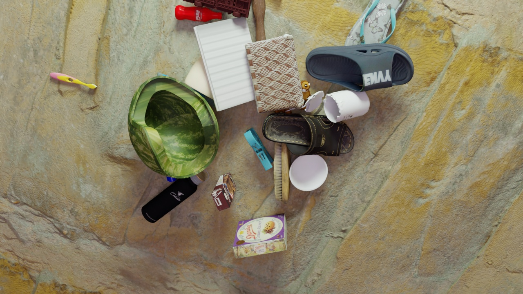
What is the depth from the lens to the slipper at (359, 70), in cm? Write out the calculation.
Edges: (307, 70), (413, 64)
Actual span parallel to the image plane ≈ 26.3 cm
Span in the image = √((413 − 307)² + (70 − 64)²) = 106 px
Focal length ≈ 370 px
Depth = focal length × actual span / span in the image = 370 × 26.3 / 106 = 91.8 cm
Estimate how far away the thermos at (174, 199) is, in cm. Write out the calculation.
Edges: (144, 217), (206, 170)
Actual span parallel to the image plane ≈ 22.8 cm
Span in the image = √((206 − 144)² + (217 − 170)²) = 78 px
Depth = focal length × actual span / span in the image = 370 × 22.8 / 78 = 108.2 cm
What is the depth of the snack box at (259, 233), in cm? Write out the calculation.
Edges: (233, 241), (286, 231)
Actual span parallel to the image plane ≈ 15.4 cm
Span in the image = √((286 − 233)² + (241 − 231)²) = 54 px
Depth = focal length × actual span / span in the image = 370 × 15.4 / 54 = 105.5 cm
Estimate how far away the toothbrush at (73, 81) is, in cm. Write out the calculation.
Edges: (49, 74), (97, 86)
Actual span parallel to the image plane ≈ 13.8 cm
Span in the image = √((97 − 49)² + (86 − 74)²) = 49 px
Depth = focal length × actual span / span in the image = 370 × 13.8 / 49 = 104.2 cm
